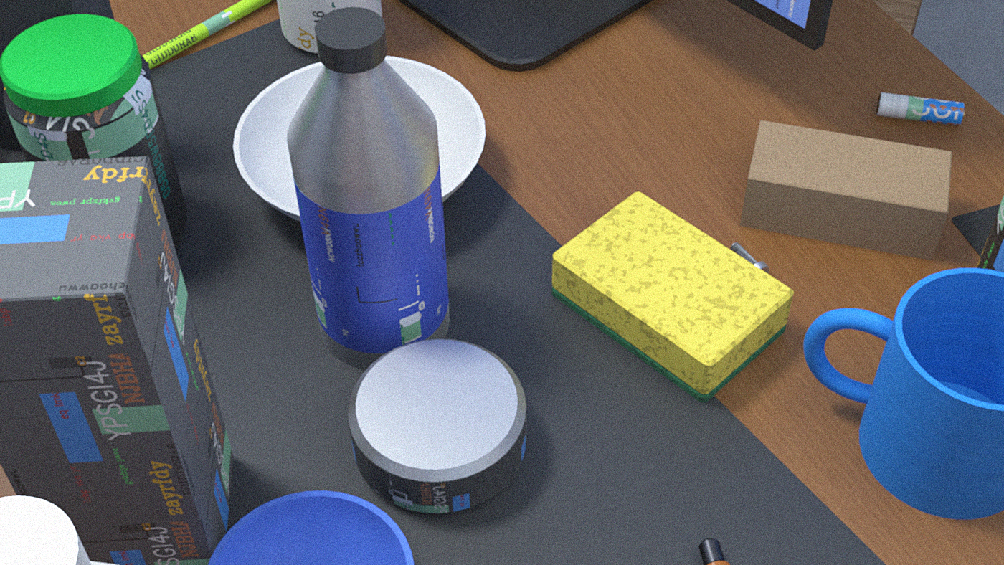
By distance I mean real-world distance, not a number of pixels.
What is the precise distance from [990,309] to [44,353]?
0.426 meters

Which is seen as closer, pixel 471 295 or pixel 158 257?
pixel 158 257

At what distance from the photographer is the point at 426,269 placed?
0.642 m

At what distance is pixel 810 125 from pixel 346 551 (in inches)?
15.73

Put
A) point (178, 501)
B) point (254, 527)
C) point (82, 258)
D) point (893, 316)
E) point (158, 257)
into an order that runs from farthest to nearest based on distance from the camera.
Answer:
point (893, 316) → point (254, 527) → point (178, 501) → point (158, 257) → point (82, 258)

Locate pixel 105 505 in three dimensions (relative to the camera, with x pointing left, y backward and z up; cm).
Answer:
(16.5, -54.6, -9.3)

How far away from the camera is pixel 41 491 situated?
535mm

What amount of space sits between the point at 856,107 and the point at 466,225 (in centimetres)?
26.3

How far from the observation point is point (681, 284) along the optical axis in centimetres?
67.7

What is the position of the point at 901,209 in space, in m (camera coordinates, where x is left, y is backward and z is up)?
(-0.216, -0.711, 0.039)

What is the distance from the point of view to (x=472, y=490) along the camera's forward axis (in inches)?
24.04

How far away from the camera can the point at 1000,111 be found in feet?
6.908

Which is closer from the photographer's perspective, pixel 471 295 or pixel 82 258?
pixel 82 258

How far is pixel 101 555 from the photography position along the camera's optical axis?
0.574 m

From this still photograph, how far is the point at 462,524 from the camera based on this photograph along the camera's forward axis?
0.620m

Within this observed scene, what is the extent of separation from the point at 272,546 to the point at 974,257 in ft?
1.360

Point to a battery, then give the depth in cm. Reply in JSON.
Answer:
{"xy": [920, 109], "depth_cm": 80.1}

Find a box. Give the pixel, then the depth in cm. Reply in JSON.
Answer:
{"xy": [848, 190], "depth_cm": 71.5}

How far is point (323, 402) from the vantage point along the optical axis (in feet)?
2.195
